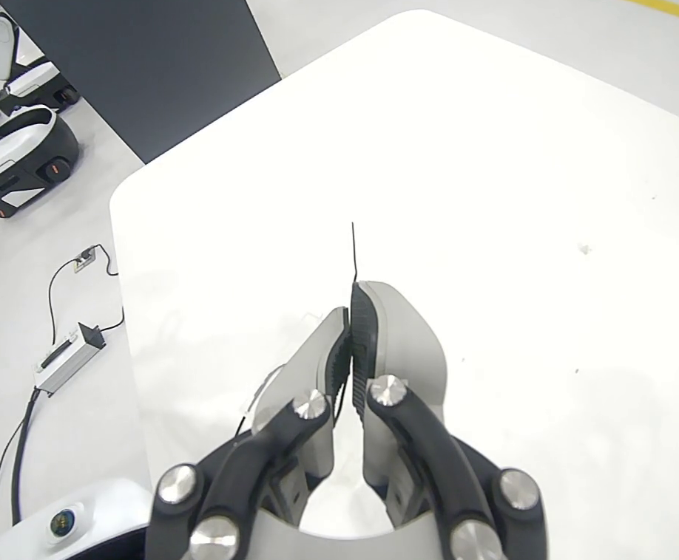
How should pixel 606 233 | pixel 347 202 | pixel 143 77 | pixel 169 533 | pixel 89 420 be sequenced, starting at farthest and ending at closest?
pixel 143 77
pixel 89 420
pixel 347 202
pixel 606 233
pixel 169 533

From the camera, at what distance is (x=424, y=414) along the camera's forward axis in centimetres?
7.7

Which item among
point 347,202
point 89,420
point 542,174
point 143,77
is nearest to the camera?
point 542,174

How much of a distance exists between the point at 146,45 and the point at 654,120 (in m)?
1.602

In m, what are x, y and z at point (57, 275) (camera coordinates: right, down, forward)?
(-1.409, -0.027, 1.743)

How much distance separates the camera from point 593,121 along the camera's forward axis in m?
0.353

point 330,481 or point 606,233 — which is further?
point 606,233

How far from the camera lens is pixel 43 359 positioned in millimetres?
1332

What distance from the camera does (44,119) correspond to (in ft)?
7.402

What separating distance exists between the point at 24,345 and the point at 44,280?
1.289 feet

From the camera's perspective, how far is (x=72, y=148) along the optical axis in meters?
2.375

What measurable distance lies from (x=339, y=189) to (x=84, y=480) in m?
1.255

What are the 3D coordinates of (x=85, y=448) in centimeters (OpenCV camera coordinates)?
(-83.5, 55.4, 110.3)

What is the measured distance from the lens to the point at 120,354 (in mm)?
1292

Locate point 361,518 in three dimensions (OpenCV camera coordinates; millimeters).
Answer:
(18, 163, 229)

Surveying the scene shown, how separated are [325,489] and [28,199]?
3.033 m

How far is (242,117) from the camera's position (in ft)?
1.865

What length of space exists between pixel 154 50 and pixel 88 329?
1.096 metres

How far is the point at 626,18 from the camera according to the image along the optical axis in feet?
4.953

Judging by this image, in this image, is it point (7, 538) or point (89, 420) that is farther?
point (89, 420)

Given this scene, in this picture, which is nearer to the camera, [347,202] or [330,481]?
[330,481]

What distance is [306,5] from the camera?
263.6 centimetres

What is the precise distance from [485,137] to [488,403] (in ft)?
0.934
